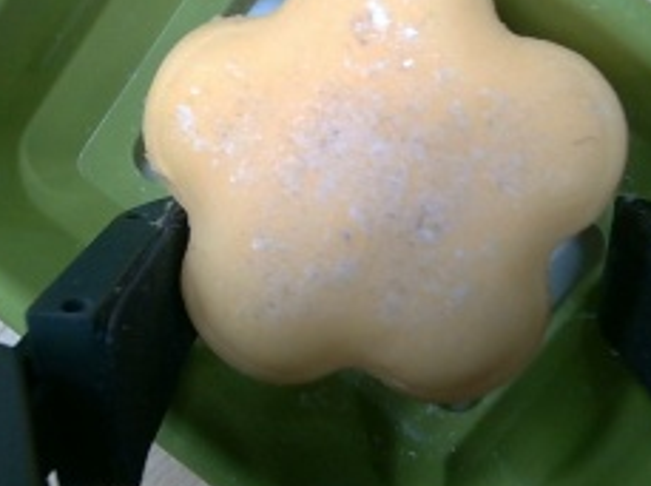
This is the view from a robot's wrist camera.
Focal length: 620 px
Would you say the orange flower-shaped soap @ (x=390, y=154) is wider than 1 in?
Yes.

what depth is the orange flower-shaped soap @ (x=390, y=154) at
Roughly 70 mm.

